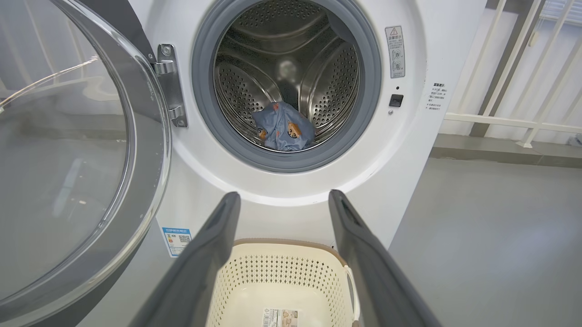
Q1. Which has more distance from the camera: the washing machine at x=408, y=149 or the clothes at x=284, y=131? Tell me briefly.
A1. The clothes is farther.

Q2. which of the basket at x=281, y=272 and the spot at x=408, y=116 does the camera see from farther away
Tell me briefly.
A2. The basket at x=281, y=272 is more distant.

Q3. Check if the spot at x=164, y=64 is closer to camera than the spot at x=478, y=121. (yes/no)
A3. Yes

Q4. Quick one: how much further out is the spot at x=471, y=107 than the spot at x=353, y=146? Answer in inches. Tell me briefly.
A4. Around 33.3 inches, I think.

